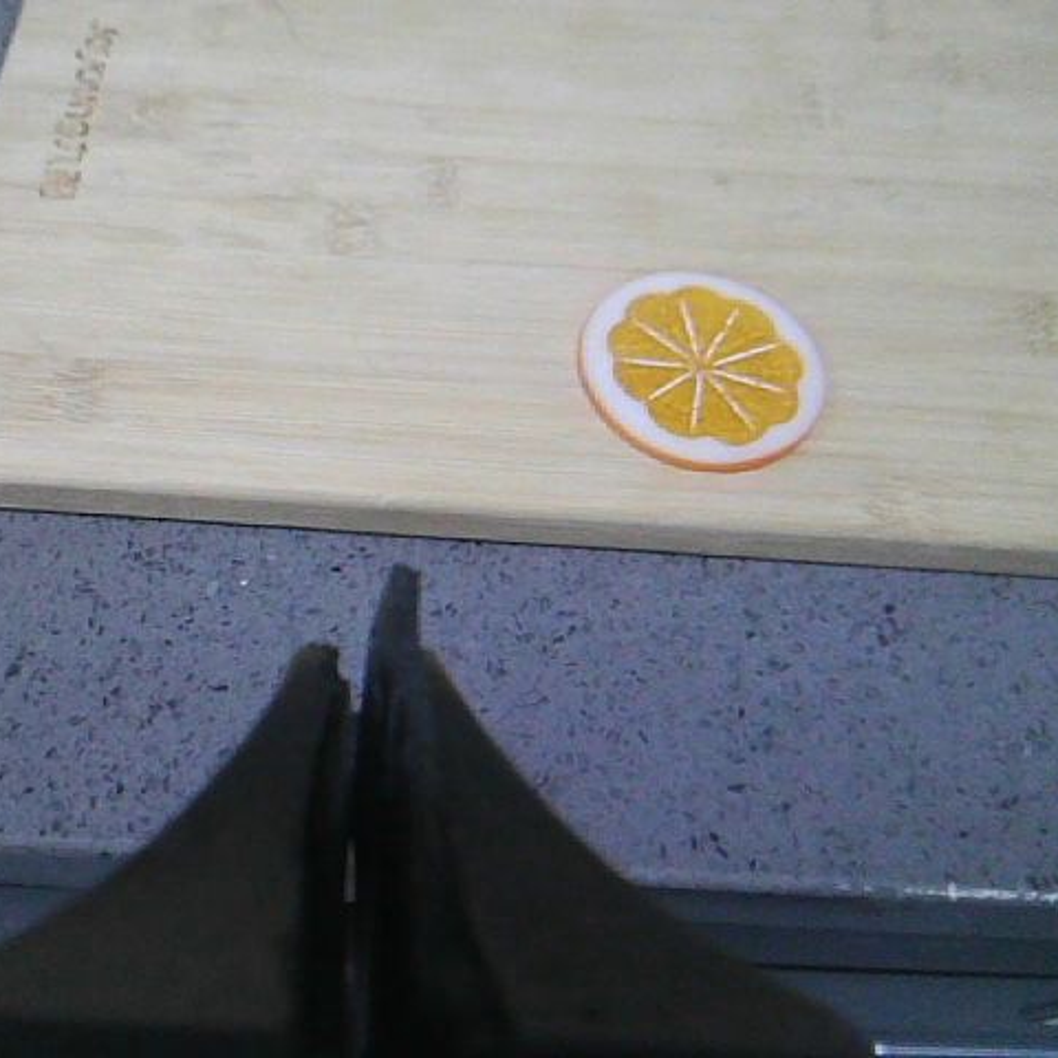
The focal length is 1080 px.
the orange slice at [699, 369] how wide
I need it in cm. 5.8
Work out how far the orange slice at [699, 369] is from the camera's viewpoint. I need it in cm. 26.1
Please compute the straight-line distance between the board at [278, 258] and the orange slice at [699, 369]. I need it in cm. 11.0
